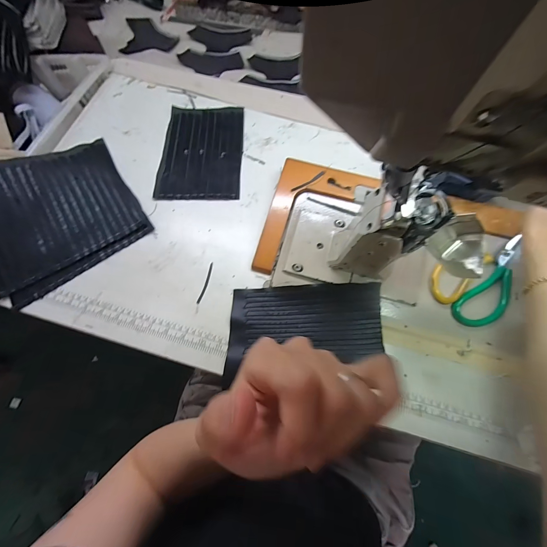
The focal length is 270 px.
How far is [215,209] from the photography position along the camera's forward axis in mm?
455

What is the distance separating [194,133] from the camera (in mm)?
505

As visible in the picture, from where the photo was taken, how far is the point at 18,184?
1.428 feet

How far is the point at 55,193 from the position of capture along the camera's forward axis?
451 mm

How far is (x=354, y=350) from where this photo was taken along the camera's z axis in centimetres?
38.6

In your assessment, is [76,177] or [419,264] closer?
[419,264]

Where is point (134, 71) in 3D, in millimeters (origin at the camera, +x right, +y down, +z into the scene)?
(-283, -410, 554)

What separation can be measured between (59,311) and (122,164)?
10.39 inches

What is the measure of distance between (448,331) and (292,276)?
23.3 centimetres

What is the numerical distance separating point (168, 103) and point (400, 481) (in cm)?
80.1

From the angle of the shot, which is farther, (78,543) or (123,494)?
(123,494)

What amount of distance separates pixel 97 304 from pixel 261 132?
402mm

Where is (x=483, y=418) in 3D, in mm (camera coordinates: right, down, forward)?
(268, 185, 349)

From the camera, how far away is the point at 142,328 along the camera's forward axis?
0.387 m

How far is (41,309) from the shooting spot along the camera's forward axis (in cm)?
39.3

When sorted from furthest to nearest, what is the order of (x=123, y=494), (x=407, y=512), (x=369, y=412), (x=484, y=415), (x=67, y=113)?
(x=67, y=113) > (x=407, y=512) > (x=484, y=415) > (x=123, y=494) > (x=369, y=412)

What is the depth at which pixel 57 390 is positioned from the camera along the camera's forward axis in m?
1.114

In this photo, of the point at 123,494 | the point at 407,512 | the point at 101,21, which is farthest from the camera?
the point at 101,21

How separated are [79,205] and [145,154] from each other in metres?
0.141

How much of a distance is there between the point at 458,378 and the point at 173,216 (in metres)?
0.483

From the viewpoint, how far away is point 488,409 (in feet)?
1.160

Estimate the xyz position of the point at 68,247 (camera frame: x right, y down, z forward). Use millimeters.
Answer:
(-317, -40, 422)
